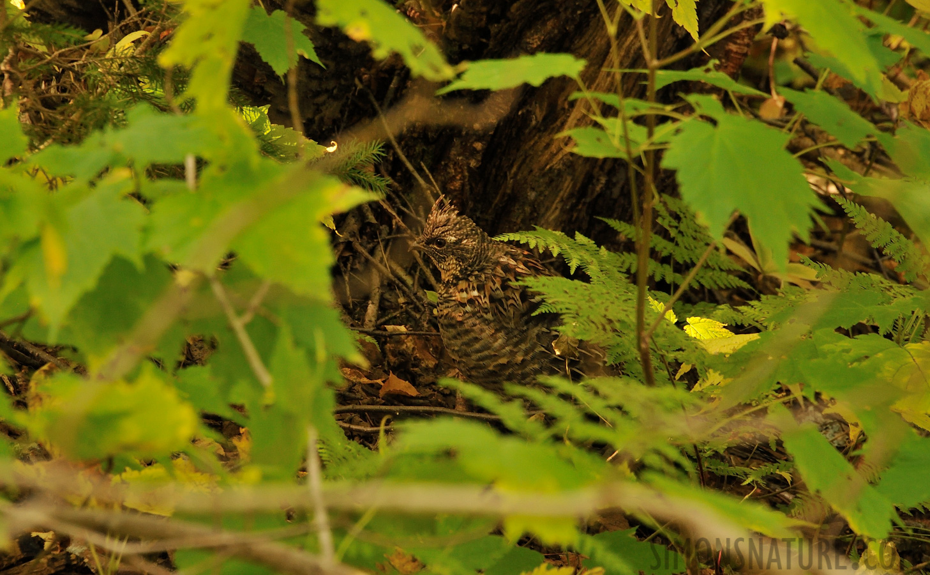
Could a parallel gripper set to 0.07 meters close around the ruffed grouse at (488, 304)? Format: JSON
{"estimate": false}
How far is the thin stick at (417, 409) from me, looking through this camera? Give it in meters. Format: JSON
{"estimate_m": 1.164}
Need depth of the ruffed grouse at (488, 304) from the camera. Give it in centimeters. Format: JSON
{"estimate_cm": 126.2}
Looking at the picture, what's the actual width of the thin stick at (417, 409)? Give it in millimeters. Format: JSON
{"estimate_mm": 6}
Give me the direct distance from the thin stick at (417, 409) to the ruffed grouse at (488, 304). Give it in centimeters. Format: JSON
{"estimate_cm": 17.8}
